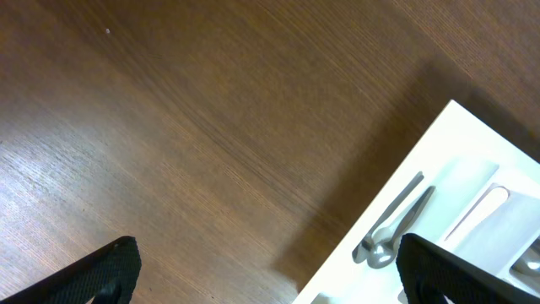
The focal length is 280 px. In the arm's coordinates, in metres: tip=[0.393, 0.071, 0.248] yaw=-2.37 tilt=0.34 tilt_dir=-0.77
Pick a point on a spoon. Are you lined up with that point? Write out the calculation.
Spoon: pixel (383, 253)
Where the gripper would land: (272, 155)
Gap right in the picture ≈ 0.145 m
Gap up in the picture ≈ -0.125 m
Picture right, in the arm's axes = (cos(yaw), sin(yaw)) = (cos(-2.37), sin(-2.37)) = (-0.717, -0.697)
Picture up, in the arm's axes = (-sin(yaw), cos(yaw)) = (0.697, -0.717)
Move = gap right × picture right + gap up × picture up = 0.145 × (-0.717, -0.697) + (-0.125) × (0.697, -0.717) = (-0.191, -0.011) m
Goal = tip + move = (0.393, 0.071) + (-0.191, -0.011) = (0.202, 0.060) m
Length of the move = √((-0.191)² + (-0.011)²) = 0.191 m
Lined up (within 0.02 m)? 0.191 ≥ 0.02, so no
